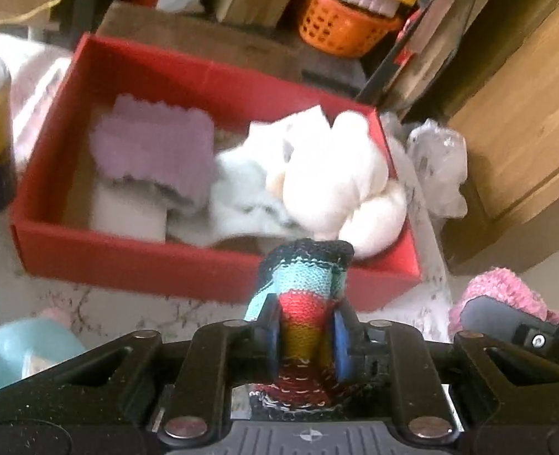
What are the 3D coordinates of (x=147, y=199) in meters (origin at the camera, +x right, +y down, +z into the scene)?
(-0.098, -0.020, 0.294)

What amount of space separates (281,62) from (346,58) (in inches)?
14.07

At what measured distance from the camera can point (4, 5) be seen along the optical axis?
1.616 feet

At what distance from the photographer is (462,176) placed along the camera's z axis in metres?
0.687

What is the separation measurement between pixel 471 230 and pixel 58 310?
770mm

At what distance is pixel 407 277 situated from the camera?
295 mm

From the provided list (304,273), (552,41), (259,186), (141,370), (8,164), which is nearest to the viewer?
(141,370)

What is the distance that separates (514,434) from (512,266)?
36.88 inches

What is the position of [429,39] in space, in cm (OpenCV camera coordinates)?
(25.1, -31.8, 61.4)

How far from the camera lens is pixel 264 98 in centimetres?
36.9

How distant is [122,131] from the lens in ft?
1.005

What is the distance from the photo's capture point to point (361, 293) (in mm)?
309

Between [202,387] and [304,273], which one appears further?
[304,273]

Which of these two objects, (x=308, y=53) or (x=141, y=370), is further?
(x=308, y=53)

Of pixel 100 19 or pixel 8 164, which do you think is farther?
pixel 100 19

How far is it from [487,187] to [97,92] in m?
0.729

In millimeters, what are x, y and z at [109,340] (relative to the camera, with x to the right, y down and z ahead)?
(-115, 76, 255)

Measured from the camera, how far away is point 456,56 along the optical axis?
867 millimetres

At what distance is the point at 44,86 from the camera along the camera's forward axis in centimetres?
32.8

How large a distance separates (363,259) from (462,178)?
44.7cm

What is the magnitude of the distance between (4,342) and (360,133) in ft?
0.861

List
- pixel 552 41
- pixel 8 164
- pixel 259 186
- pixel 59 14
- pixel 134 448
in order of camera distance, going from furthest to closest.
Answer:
pixel 552 41 → pixel 59 14 → pixel 259 186 → pixel 8 164 → pixel 134 448

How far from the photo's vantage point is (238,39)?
1.675 feet
